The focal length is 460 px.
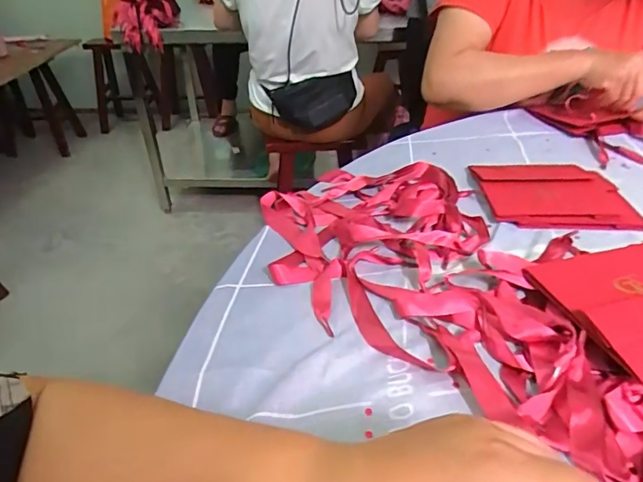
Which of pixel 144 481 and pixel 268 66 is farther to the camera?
pixel 268 66

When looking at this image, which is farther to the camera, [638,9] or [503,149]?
[638,9]

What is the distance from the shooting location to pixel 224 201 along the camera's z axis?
2.267m

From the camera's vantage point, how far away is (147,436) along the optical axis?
0.246m

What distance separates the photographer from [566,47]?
0.777m

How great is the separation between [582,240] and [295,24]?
1.009 m

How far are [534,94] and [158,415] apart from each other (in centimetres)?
76.6

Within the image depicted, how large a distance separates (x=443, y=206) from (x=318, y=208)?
15.1cm

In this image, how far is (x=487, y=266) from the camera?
0.446 metres

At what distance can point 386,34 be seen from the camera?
5.484 feet

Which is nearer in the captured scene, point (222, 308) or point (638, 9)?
point (222, 308)

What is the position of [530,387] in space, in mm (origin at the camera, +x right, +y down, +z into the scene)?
(158, 111, 352)

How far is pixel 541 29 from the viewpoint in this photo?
0.775 m

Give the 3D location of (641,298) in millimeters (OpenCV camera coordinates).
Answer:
(266, 48, 389)

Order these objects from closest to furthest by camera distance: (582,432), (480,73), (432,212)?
(582,432)
(432,212)
(480,73)

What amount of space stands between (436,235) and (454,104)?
431mm

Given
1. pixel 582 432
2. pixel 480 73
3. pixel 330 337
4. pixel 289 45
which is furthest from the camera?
pixel 289 45

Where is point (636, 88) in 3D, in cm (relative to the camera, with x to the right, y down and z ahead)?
(47.2, -22.9, 70.0)

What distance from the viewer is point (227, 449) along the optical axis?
0.228 metres

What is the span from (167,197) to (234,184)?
0.330m

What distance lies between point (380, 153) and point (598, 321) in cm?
39.9

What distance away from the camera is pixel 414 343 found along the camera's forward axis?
0.390 metres

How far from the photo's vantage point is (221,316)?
417mm
